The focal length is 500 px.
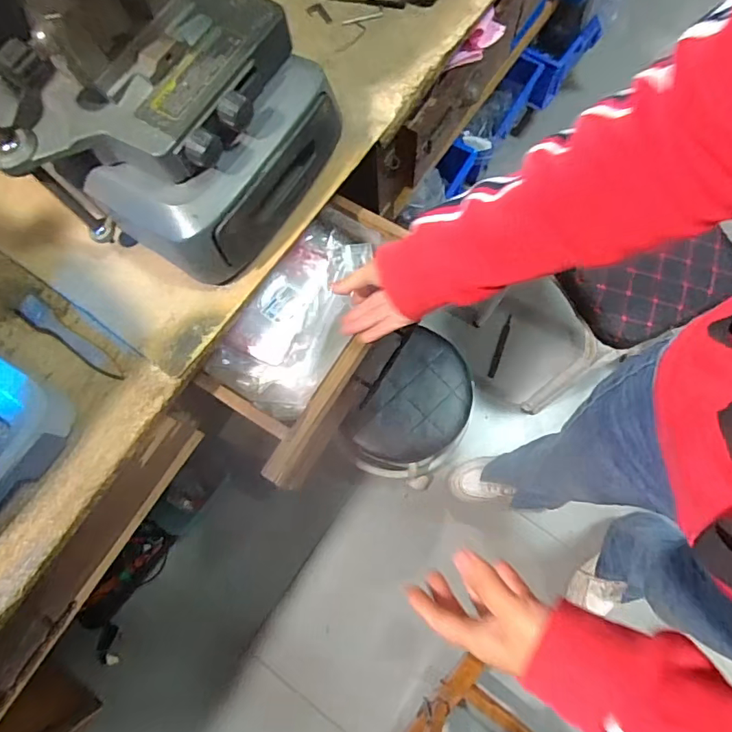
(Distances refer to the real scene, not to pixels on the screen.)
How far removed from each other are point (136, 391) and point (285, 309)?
0.590ft

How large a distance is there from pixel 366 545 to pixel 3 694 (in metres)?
0.790

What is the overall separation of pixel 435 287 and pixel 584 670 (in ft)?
0.891

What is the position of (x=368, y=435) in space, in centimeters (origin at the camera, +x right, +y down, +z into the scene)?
(0.4, 13.8, 99.6)

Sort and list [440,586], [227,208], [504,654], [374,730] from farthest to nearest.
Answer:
[374,730]
[227,208]
[440,586]
[504,654]

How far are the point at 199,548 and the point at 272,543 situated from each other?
0.535 ft

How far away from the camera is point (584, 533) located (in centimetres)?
114.0

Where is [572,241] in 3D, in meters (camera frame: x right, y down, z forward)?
(0.141, -0.085, 0.340)

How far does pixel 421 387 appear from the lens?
3.267ft

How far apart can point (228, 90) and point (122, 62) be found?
8.1 centimetres

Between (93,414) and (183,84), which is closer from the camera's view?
(183,84)

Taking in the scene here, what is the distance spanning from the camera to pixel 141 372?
0.480m

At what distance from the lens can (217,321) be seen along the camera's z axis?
495 mm

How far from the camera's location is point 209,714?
110.0 centimetres

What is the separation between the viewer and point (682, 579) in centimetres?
58.4

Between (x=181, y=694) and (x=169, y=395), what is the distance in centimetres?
94.3

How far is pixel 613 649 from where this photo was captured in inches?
10.17

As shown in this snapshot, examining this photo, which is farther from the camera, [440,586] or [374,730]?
[374,730]

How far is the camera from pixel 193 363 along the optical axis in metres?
0.484

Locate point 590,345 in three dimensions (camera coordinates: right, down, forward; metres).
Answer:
(0.388, -0.036, 0.864)

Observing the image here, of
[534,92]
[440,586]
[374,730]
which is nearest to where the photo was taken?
[440,586]

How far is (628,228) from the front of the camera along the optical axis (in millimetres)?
320
